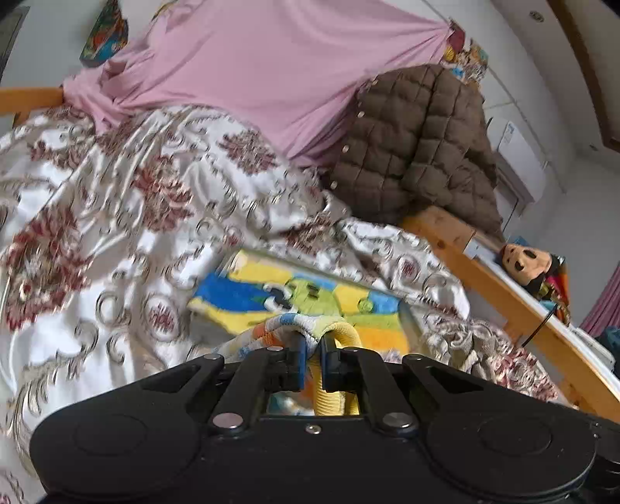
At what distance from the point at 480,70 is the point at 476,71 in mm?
40

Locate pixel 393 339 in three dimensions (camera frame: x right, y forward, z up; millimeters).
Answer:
(140, 493, -124)

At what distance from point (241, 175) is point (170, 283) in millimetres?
348

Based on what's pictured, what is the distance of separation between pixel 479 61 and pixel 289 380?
1.884 m

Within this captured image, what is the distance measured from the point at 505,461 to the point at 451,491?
0.013 m

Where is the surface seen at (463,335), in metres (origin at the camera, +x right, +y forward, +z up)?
(0.283, 0.493, -0.127)

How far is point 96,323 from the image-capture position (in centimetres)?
23.8

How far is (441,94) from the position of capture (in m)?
0.751

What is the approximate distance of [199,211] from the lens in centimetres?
55.8

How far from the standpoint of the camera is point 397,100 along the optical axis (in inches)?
32.38

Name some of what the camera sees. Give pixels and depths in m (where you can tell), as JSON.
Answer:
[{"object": "plush toy", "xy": [526, 263], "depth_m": 0.649}, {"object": "pink sheet", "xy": [271, 69], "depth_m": 0.829}, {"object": "wooden bed rail", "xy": [503, 295], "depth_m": 0.558}, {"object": "grey bag", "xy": [465, 341], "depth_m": 0.480}, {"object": "knitted cloth", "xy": [271, 329]}]

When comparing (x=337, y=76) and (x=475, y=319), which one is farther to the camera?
(x=337, y=76)

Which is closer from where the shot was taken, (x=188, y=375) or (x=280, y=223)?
(x=188, y=375)

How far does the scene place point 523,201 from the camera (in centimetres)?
185.1

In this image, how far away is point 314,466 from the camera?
47 millimetres

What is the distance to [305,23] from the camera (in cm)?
74.6

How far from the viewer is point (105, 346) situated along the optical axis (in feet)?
0.734

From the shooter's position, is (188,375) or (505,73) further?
(505,73)
